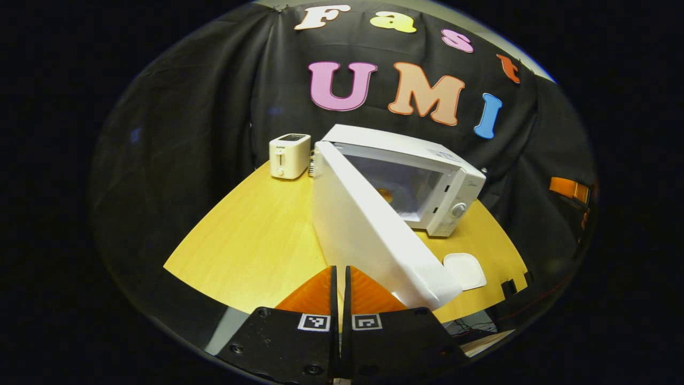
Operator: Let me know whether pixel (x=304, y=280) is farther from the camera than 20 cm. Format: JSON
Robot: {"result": true}
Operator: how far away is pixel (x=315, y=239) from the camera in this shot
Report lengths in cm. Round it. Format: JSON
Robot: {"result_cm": 41}
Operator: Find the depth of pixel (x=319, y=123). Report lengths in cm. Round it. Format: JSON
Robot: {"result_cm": 78}
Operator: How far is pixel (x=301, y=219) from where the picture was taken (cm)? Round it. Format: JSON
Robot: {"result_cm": 47}
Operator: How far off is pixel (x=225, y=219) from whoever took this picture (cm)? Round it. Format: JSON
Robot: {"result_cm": 41}
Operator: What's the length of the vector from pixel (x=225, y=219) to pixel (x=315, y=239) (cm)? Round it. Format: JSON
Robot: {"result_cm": 27}
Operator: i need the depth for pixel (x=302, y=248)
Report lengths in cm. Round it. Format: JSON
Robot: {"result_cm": 38}
